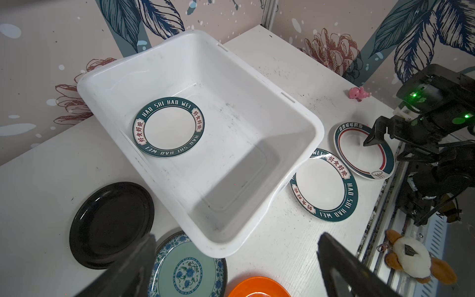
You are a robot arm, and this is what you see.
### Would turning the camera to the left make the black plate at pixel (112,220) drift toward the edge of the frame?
no

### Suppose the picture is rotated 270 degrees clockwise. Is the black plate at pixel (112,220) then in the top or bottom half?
bottom

